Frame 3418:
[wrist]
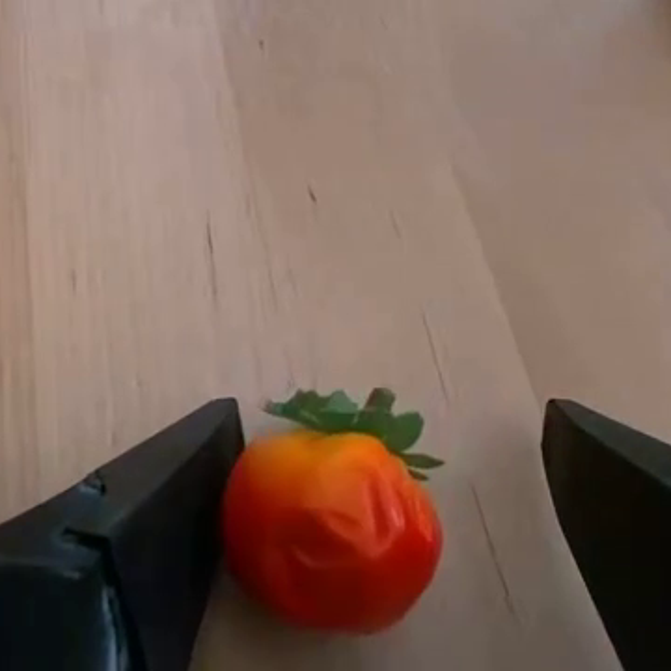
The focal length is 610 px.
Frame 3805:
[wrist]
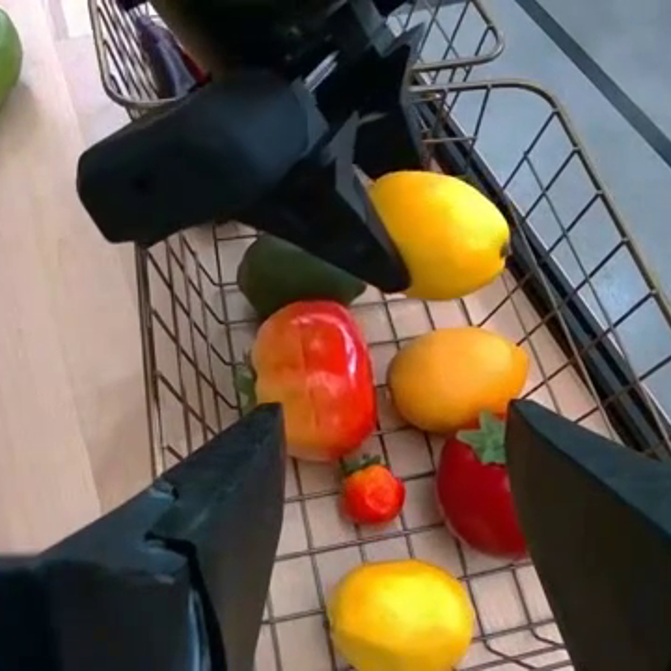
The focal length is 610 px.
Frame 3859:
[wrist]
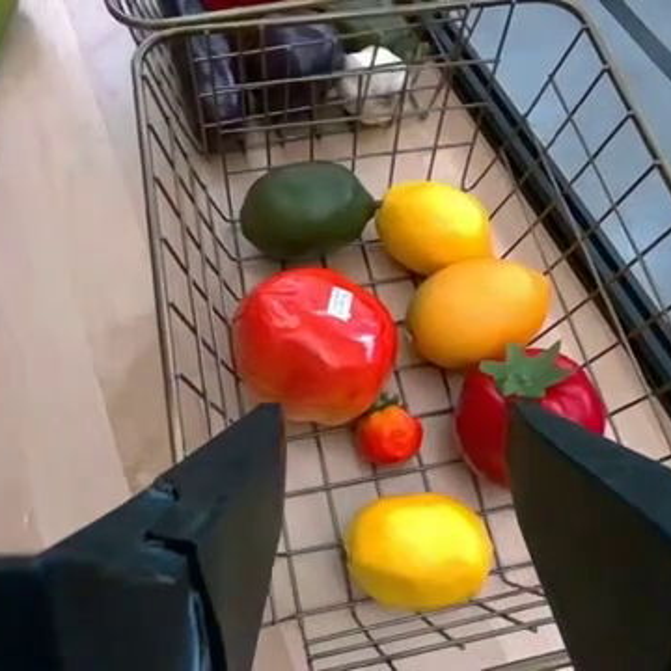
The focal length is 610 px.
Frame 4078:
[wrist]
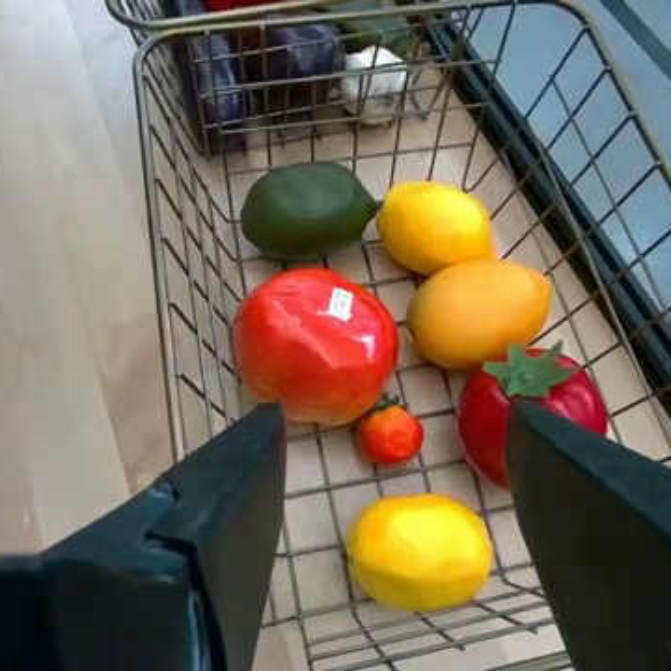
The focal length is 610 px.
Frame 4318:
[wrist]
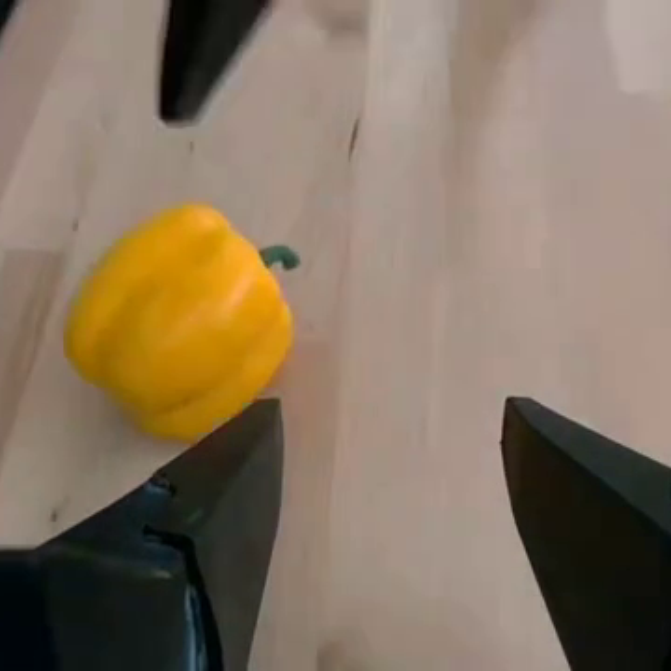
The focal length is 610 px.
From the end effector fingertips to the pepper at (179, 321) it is 4.5 inches.
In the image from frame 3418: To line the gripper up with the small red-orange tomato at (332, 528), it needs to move 0.4 inches to the left.
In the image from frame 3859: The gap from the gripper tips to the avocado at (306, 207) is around 9.7 inches.
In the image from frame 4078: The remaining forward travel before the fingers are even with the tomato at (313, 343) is 6.5 inches.
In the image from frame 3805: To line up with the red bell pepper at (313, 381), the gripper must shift left.
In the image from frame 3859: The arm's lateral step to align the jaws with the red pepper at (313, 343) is 0.7 inches to the left.
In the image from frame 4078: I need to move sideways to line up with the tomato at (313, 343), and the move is 0.7 inches to the left.
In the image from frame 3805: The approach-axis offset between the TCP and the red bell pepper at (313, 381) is 6.5 inches.
